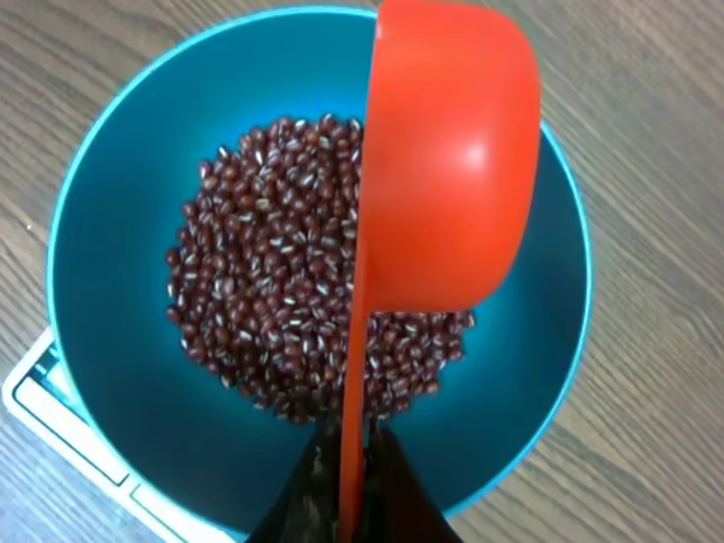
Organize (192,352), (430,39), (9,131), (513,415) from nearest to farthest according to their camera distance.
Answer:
1. (430,39)
2. (513,415)
3. (192,352)
4. (9,131)

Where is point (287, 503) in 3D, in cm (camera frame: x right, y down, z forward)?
(-1.0, 3.0, 6.3)

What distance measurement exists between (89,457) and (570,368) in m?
0.217

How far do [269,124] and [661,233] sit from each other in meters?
0.212

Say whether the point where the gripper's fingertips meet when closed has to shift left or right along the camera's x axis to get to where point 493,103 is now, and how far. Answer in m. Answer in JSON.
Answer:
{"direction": "right", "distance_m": 0.019}

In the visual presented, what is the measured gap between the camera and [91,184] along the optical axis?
0.151m

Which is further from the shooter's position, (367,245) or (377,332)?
(377,332)

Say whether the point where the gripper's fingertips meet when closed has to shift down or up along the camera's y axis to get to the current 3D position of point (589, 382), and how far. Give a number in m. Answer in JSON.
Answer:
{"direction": "down", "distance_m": 0.025}

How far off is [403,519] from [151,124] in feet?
0.484

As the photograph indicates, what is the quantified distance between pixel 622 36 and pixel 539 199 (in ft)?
0.522

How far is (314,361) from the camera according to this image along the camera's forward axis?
197 mm

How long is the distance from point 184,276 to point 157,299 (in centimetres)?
1.3

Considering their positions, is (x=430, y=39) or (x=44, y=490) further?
(x=44, y=490)

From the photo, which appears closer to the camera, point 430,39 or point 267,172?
point 430,39

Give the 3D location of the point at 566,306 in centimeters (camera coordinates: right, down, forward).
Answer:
(6.6, 1.2, 15.8)

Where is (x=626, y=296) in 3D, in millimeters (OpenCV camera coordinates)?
(142, 13, 259)

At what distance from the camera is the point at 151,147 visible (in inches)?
6.57

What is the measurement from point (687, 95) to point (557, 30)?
0.079m

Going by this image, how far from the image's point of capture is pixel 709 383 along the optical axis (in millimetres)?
263

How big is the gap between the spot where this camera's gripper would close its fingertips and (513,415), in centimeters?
8.7

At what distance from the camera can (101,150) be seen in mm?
149

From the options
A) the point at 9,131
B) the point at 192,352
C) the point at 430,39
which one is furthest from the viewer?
the point at 9,131

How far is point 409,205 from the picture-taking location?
0.074 m

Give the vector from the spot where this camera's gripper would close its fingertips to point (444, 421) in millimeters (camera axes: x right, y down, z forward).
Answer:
(31, 23, 94)

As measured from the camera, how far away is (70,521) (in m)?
0.246

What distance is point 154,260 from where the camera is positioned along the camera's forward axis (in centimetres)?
18.7

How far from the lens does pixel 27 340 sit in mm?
244
